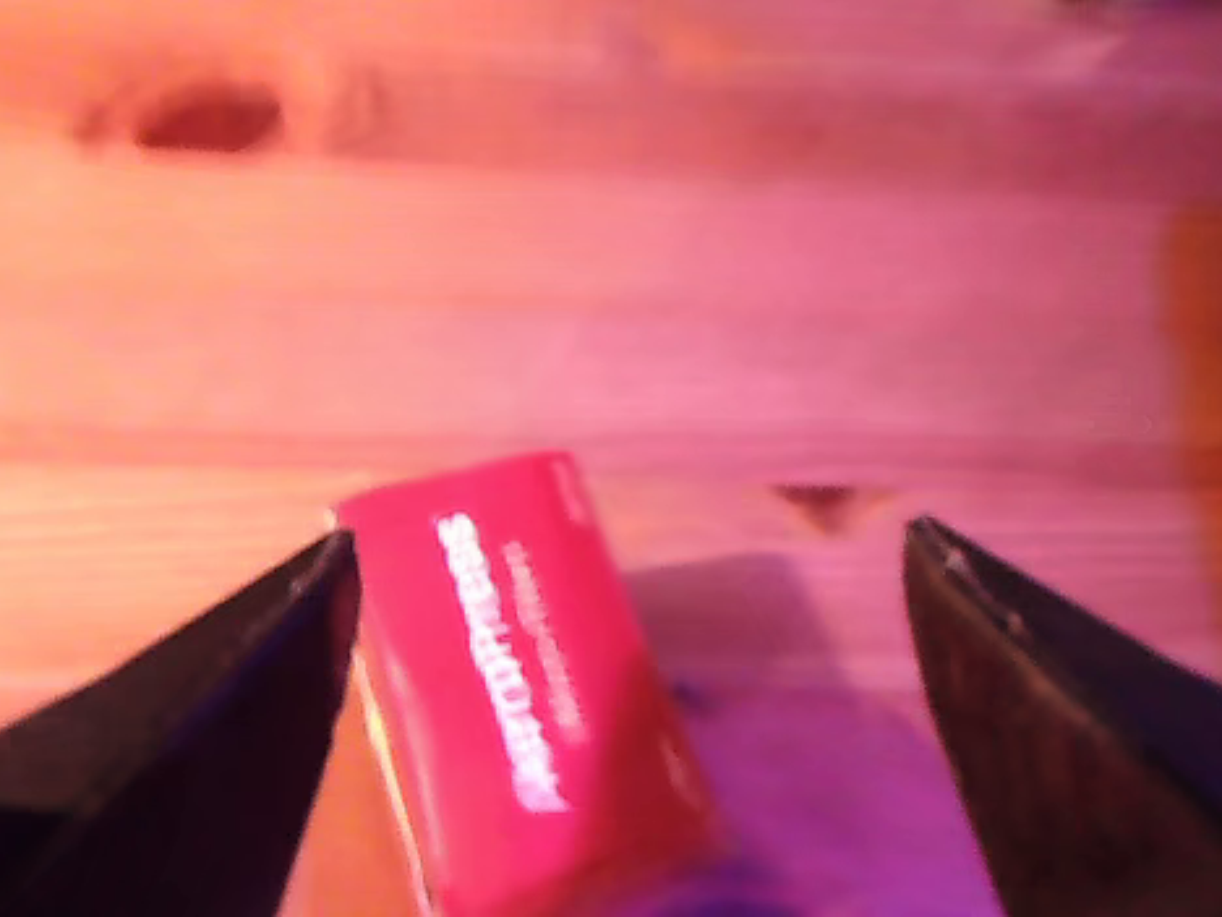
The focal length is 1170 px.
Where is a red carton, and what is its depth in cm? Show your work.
Location: (549, 792)
Opposite edges: (372, 732), (646, 652)
Size in the image = sqrt((646 - 372)**2 + (732 - 652)**2) = 285 px
True size ~ 4.1 cm
Distance = focal length * true size / size in the image = 1170 * 4.1 / 285 = 16.8 cm
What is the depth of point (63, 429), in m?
0.264
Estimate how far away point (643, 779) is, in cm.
16.3
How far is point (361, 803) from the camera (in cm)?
22.3
